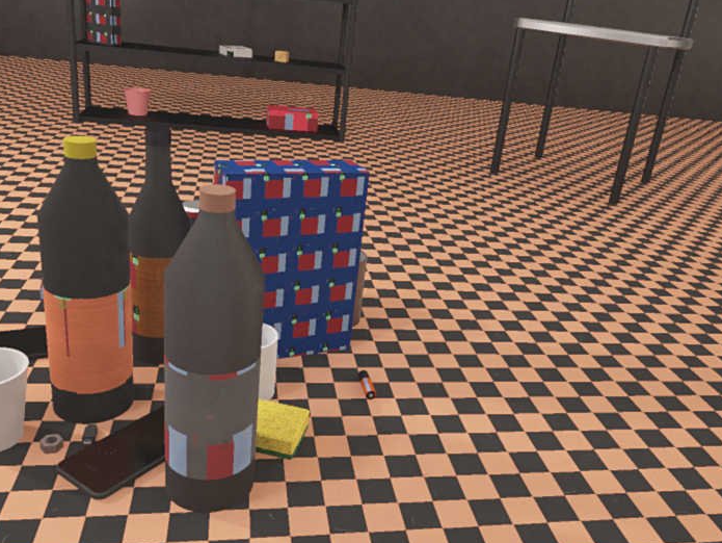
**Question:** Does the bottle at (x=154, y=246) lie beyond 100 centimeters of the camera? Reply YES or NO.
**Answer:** NO

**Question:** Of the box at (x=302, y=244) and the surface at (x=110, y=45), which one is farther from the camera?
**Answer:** the surface at (x=110, y=45)

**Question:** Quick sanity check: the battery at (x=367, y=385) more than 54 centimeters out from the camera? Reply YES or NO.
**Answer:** YES

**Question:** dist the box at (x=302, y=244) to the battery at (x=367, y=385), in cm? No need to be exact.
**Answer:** 20 centimeters

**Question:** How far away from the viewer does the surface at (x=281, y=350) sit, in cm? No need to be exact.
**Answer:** 92 centimeters

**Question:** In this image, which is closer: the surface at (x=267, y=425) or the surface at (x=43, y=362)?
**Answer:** the surface at (x=267, y=425)

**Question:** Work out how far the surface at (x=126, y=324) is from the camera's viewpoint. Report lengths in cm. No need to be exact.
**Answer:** 74 centimeters

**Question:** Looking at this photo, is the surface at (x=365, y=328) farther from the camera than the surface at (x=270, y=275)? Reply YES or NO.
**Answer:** YES

